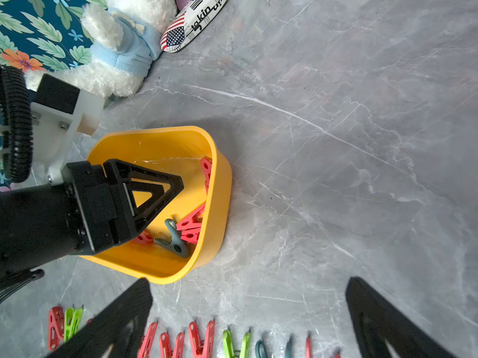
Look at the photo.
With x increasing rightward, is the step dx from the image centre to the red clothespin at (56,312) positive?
no
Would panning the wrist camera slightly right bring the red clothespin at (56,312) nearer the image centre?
no
